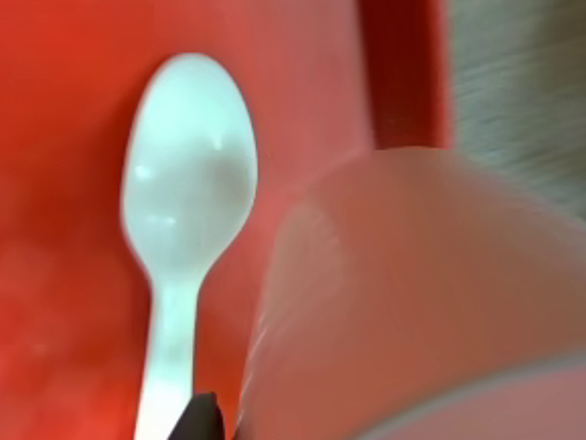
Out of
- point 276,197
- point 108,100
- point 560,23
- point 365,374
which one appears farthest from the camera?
point 560,23

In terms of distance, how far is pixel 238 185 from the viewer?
0.519 ft

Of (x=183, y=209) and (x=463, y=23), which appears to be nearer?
(x=183, y=209)

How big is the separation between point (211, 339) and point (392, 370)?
0.394ft

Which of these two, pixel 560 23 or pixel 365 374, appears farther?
pixel 560 23

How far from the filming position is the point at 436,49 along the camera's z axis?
0.17m

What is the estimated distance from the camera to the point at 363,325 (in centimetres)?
7.4

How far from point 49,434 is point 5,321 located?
3.5cm

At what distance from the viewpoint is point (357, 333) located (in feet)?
0.24

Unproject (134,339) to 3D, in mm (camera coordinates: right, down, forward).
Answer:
(-40, 30, 166)

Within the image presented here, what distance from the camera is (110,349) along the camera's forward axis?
0.16m

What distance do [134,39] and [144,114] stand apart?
1.6cm

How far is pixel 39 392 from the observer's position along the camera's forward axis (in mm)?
156

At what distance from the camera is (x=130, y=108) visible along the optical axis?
144 millimetres

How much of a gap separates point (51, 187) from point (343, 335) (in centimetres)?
9.0

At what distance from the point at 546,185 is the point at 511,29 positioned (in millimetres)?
64

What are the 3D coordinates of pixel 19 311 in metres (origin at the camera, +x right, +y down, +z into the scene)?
(-0.062, 0.021, 0.146)

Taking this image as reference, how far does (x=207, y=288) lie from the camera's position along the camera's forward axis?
0.566 ft

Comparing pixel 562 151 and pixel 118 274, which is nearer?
pixel 118 274

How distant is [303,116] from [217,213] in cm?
3.5

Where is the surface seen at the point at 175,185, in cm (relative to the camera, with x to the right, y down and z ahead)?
(-2.7, -0.8, 14.9)

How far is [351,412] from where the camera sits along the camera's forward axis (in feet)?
0.20

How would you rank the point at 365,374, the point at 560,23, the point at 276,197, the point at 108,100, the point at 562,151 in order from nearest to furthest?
the point at 365,374
the point at 108,100
the point at 276,197
the point at 560,23
the point at 562,151
